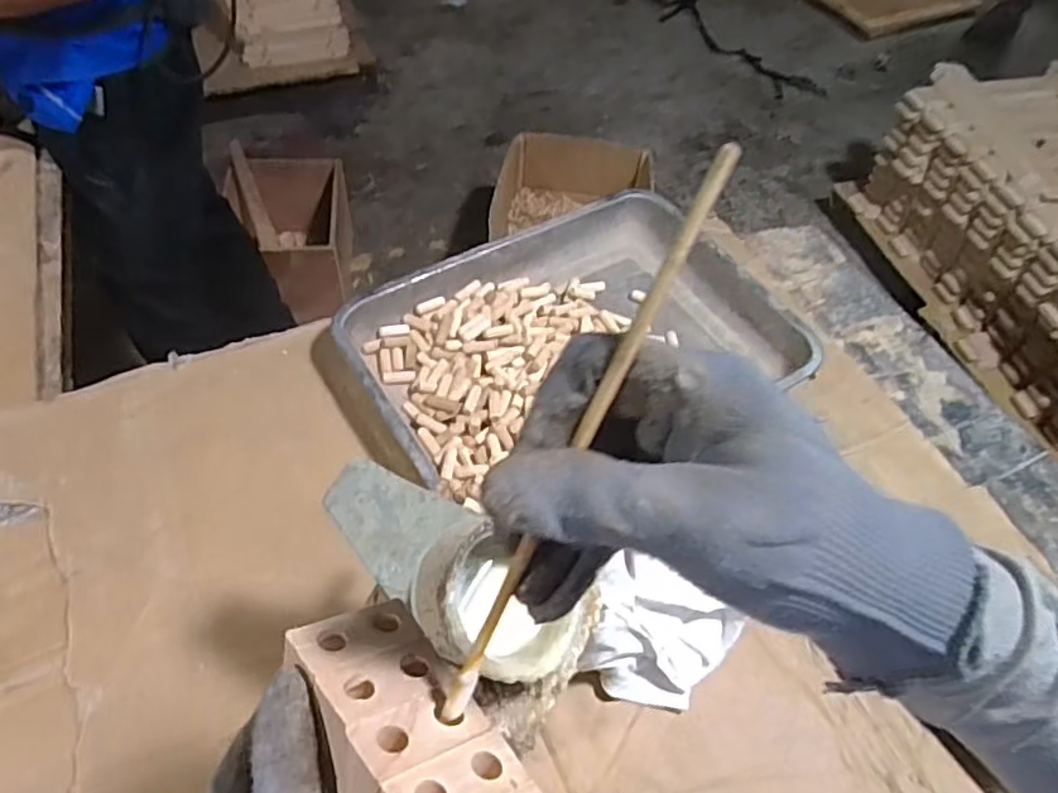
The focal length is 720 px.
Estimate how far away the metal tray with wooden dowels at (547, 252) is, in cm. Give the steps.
Edges: (340, 394), (755, 279)
Physical size ~ 41.3 cm
Size in pixels = sqrt((755 - 340)**2 + (394 - 279)**2) = 431 px
Depth = focal length * physical size / size in pixels = 720 * 41.3 / 431 = 69.0 cm
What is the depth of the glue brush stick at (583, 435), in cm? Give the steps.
Edges: (732, 141), (441, 722)
Physical size ~ 18.1 cm
Size in pixels = sqrt((732 - 441)**2 + (722 - 141)**2) = 650 px
Depth = focal length * physical size / size in pixels = 720 * 18.1 / 650 = 20.0 cm
